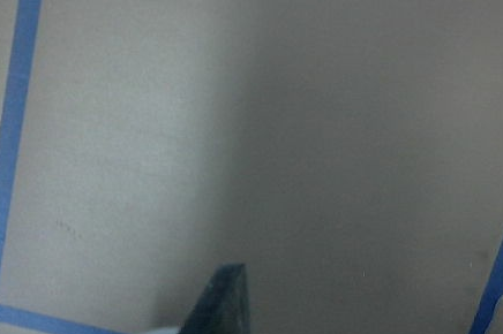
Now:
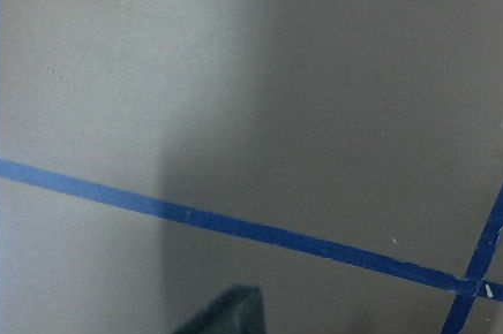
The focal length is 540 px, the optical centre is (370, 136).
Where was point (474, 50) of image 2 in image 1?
[443, 200]
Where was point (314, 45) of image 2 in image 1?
[302, 198]
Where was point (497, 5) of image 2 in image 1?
[462, 163]
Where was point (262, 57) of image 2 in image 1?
[255, 209]
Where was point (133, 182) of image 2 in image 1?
[129, 325]
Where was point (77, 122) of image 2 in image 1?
[80, 270]
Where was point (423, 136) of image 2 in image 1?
[401, 276]
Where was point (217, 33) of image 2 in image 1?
[215, 190]
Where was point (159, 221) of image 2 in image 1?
out of view
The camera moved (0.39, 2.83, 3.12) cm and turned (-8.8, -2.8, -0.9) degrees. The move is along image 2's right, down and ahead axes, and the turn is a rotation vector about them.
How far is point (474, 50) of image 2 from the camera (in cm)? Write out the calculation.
In image 1: (443, 200)
Lens distortion: small
Corrected for the turn = (443, 200) rotated by (8.8, 2.8, 0.9) degrees = (469, 118)
Disparity in y = 118 - 50 = 68 px
Pixels from centre = 118 - 136 = -18 px
Depth = (focal length · move down - pixels from centre · move ahead) / disparity = (540 · 2.83 - (-18) · 3.12) / 68 = (1528.2 - (-56.16)) / 68 = 1584.36 / 68 = 23.3 cm
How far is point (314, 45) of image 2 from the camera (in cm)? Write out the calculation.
In image 1: (302, 198)
Lens distortion: small
Corrected for the turn = (302, 198) rotated by (8.8, 2.8, 0.9) degrees = (329, 114)
Disparity in y = 114 - 45 = 69 px
Pixels from centre = 114 - 136 = -22 px
Depth = (focal length · move down - pixels from centre · move ahead) / disparity = (540 · 2.83 - (-22) · 3.12) / 69 = (1528.2 - (-68.64)) / 69 = 1596.84 / 69 = 23.1 cm
